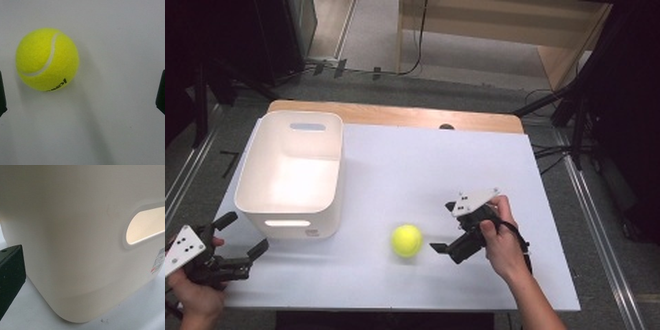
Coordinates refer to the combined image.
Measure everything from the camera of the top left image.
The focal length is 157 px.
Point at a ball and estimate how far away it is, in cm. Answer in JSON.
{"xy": [47, 59], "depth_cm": 13.8}
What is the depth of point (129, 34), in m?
0.225
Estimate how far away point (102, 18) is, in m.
0.237
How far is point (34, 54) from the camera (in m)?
0.138
